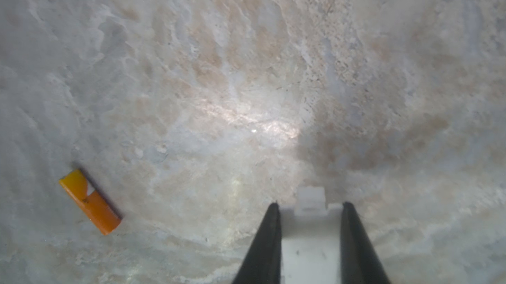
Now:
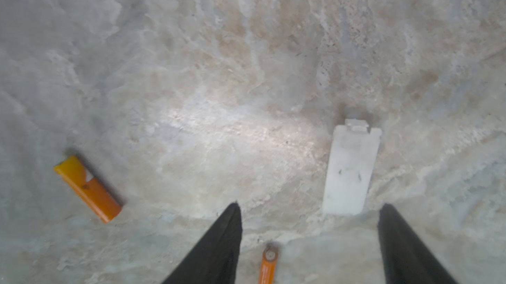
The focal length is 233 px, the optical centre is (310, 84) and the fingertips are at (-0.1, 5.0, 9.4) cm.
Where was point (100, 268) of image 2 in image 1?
[108, 269]
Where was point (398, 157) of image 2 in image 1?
[398, 208]
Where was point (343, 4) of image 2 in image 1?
[327, 34]
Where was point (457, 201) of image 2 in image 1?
[474, 267]
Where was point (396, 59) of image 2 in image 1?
[394, 100]
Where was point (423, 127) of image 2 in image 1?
[429, 180]
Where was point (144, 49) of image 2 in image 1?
[128, 76]
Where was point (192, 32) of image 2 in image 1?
[170, 61]
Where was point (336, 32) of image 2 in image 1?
[320, 66]
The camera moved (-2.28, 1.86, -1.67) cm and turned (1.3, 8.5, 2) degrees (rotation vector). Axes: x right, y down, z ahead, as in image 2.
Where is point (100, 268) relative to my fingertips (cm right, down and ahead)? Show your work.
In image 1: (108, 269)
Lens distortion: small
With the camera's turn undone = (108, 269) rotated by (-1.3, -8.5, -2) degrees = (41, 318)
Shift in x = 41 - 100 = -59 px
Pixels from centre = 41 - 310 = -269 px
Depth = (focal length * move right - pixels from centre * move ahead) / shift = (233 * (-2.28) - (-269) * (-1.67)) / (-59) = (-531.24 - 449.23) / (-59) = -980.47 / (-59) = 16.6 cm
Right of the camera ≈ -15.0 cm
Down from the camera ≈ 12.4 cm
Offset = (right, down, depth) - fingertips = (-15.0, 12.4, 16.6) - (-0.1, 5.0, 9.4) = (-14.9, 7.4, 7.2) cm
Between the fingers? no
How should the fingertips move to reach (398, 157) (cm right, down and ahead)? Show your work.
In image 1: (398, 208)
Lens distortion: small
With the camera's turn undone = (398, 208) rotated by (-1.3, -8.5, -2) degrees = (365, 207)
Shift in y = 207 - 157 = 50 px
Pixels from centre = 207 - 84 = 123 px
Depth = (focal length * move down - pixels from centre * move ahead) / shift = (233 * 1.86 - 123 * (-1.67)) / 50 = (433.38 - (-205.41)) / 50 = 638.79 / 50 = 12.8 cm
Right of the camera ≈ 4.9 cm
Down from the camera ≈ 3.8 cm
Offset = (right, down, depth) - fingertips = (4.9, 3.8, 12.8) - (-0.1, 5.0, 9.4) = (5.0, -1.2, 3.4) cm
Between the fingers? no
